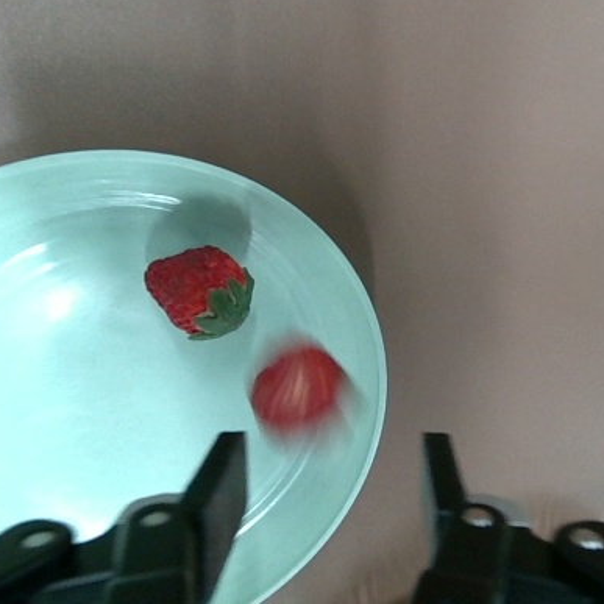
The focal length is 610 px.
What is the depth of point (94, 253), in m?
0.216
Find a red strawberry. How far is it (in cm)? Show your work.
Location: (202, 287)
Edge pixels: (178, 254), (235, 330)
Apparent span = sqrt((235 - 178)**2 + (330 - 254)**2) = 95 px
Physical span ~ 3.4 cm
Distance from the camera = focal length * physical span / apparent span = 610 * 3.4 / 95 = 21.8 cm
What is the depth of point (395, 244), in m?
0.265
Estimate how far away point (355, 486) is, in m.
0.260
